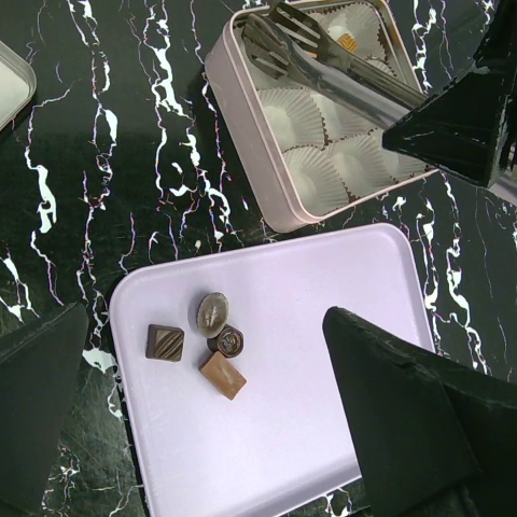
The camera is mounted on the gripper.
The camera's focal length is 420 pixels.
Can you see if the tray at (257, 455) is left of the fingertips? no
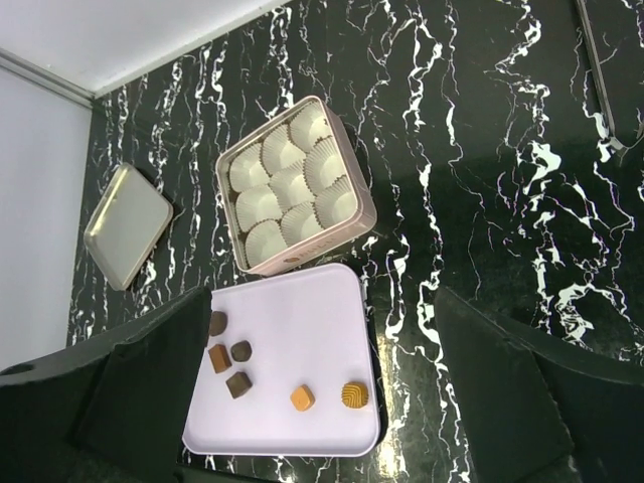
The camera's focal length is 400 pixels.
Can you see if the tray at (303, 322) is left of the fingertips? yes
